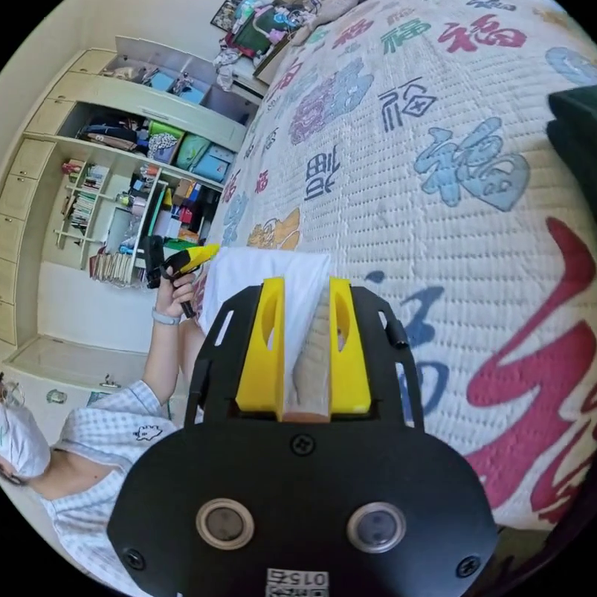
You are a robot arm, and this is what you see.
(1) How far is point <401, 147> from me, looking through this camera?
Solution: Around 132 millimetres.
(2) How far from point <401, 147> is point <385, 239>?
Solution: About 84 millimetres.
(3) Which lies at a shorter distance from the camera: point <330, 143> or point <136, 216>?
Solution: Looks like point <330, 143>.
